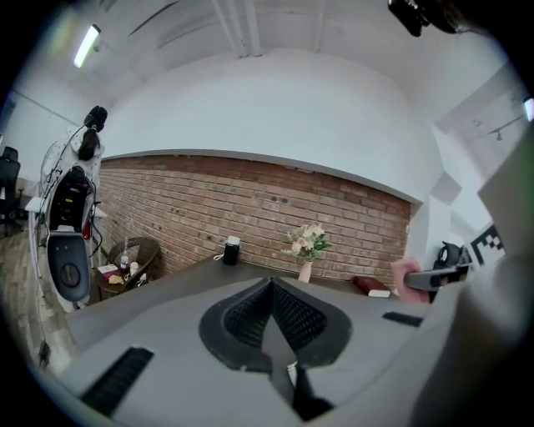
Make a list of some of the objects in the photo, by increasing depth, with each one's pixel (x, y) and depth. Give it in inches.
- dark red book: [371, 287]; 20.8 in
- flower bouquet: [308, 240]; 21.8 in
- pink vase: [304, 273]; 24.0 in
- black cup: [230, 255]; 26.3 in

